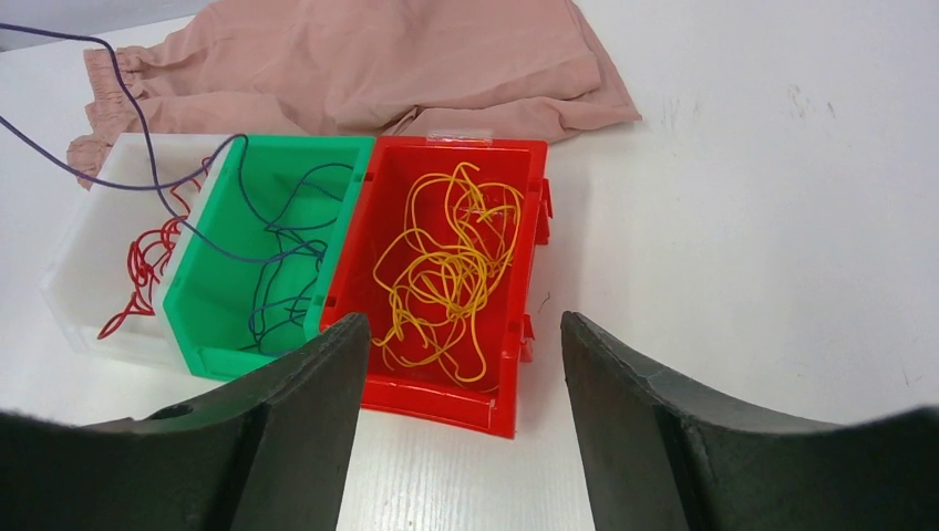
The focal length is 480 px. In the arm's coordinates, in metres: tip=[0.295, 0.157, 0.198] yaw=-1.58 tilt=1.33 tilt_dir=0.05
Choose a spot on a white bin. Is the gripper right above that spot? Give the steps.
White bin: at (86, 279)
Where the gripper would land: (533, 408)
Gap right in the image ≈ -0.340 m
Gap up in the image ≈ 0.101 m
Image right, in the arm's axes = (cos(yaw), sin(yaw)) = (cos(-1.58), sin(-1.58)) = (-0.009, -1.000)
Image up, in the arm's axes = (-sin(yaw), cos(yaw)) = (1.000, -0.009)
Move = gap right × image right + gap up × image up = -0.340 × (-0.009, -1.000) + 0.101 × (1.000, -0.009) = (0.104, 0.339) m
Goal = tip + move = (0.295, 0.157) + (0.104, 0.339) = (0.399, 0.496) m
Distance to move = √(0.104² + 0.339²) = 0.355 m
Lined up (within 0.02 m)? 0.355 ≥ 0.02, so no
